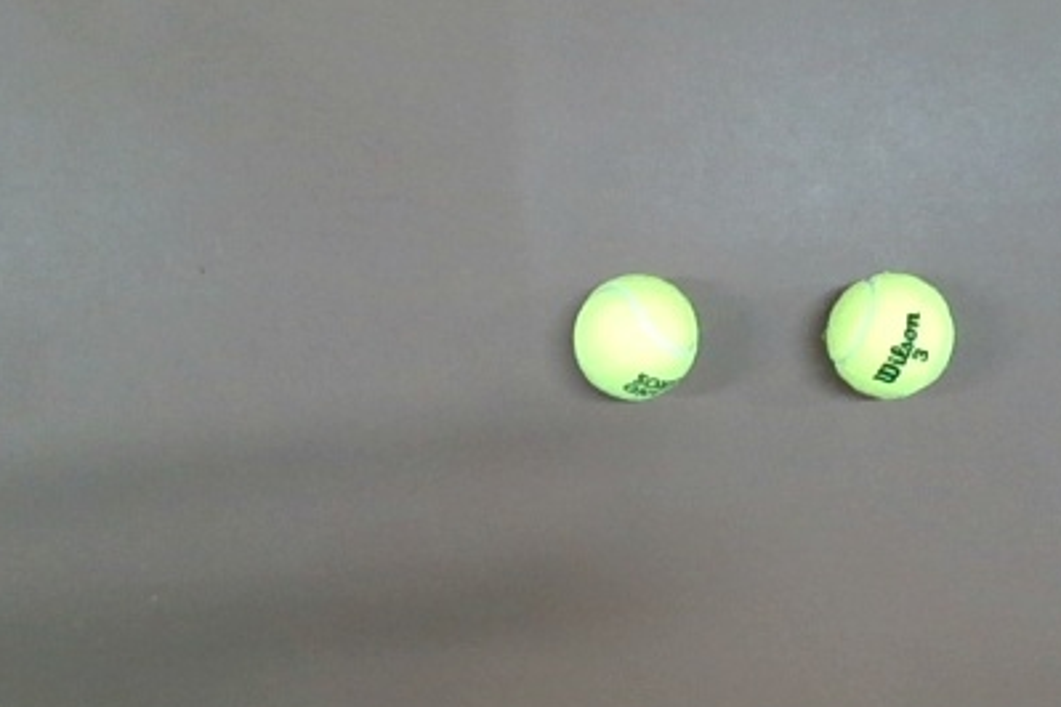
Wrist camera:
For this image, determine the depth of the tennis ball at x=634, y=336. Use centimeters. 53.4 cm
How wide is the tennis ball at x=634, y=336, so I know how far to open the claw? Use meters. 0.065 m
